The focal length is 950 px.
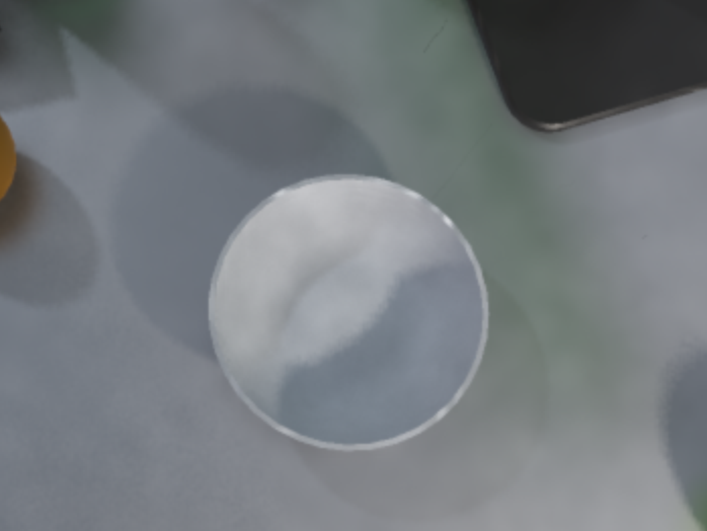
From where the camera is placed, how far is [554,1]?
58.3 cm

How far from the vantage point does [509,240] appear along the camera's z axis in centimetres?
55.6

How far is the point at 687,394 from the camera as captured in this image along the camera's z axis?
1.793ft

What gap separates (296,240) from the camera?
529 millimetres

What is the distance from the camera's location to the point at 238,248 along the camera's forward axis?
504 mm

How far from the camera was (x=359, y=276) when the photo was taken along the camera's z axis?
1.760ft
